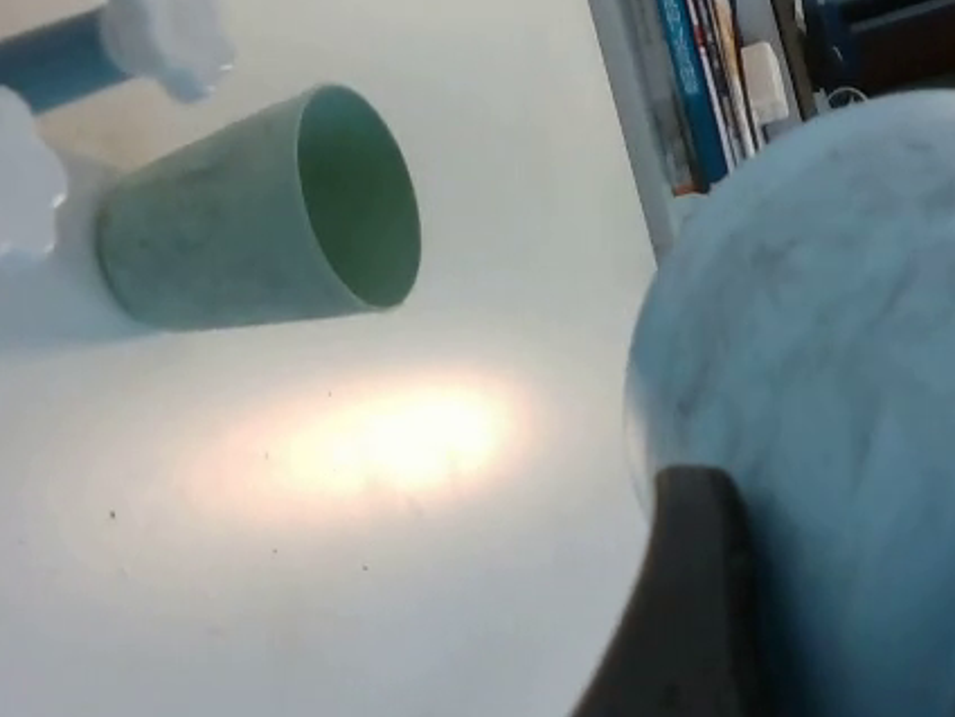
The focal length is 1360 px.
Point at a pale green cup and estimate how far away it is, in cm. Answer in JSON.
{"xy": [282, 217], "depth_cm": 40.9}
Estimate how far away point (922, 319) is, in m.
0.106
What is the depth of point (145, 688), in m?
0.426
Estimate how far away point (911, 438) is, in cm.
9.7
